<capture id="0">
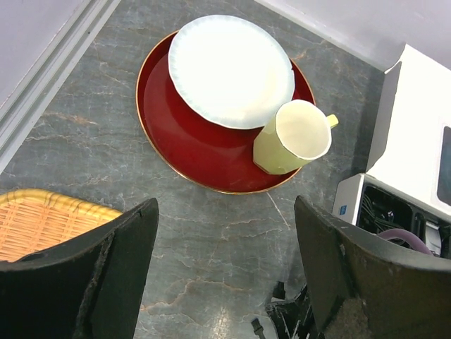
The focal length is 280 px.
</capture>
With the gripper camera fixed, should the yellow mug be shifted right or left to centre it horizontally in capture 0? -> Left.
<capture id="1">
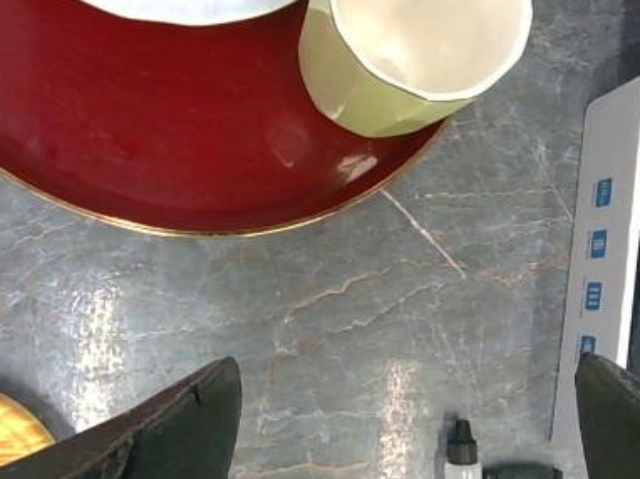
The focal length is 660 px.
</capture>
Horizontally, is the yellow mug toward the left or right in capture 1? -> Right.
